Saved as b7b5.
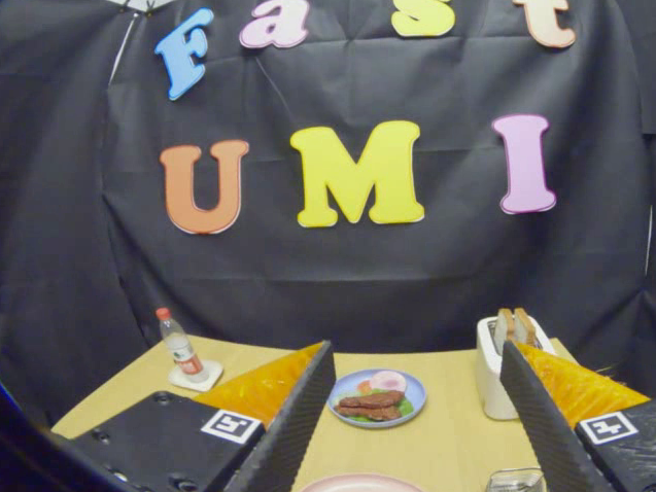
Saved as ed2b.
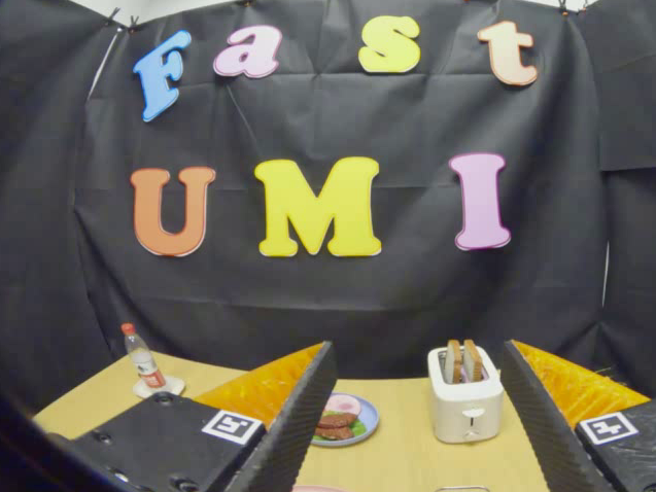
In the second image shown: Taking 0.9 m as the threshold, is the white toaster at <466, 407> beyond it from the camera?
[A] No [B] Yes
[A]
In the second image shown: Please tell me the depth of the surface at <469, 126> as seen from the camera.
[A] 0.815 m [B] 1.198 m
[A]
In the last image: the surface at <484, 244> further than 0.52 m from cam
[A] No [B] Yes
[B]
